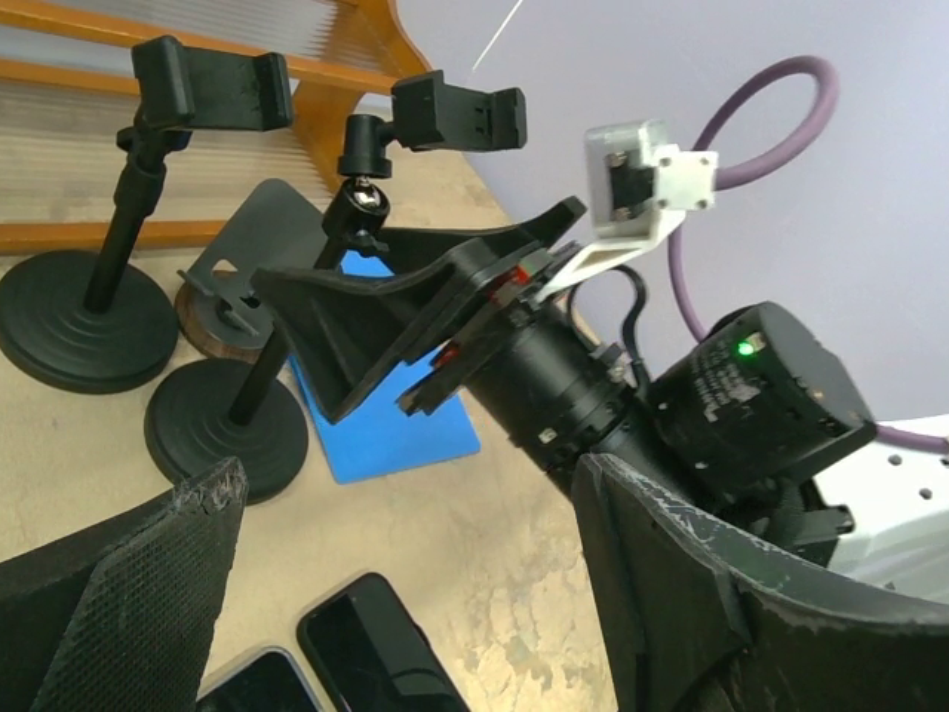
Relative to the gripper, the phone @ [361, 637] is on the left.
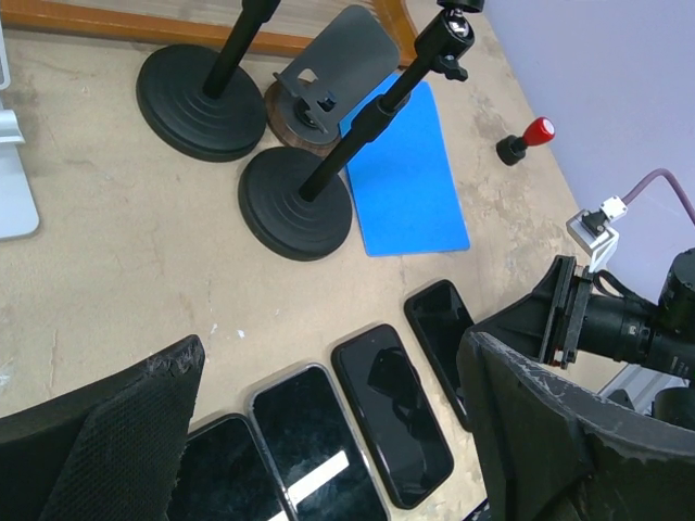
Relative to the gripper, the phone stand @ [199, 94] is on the left.
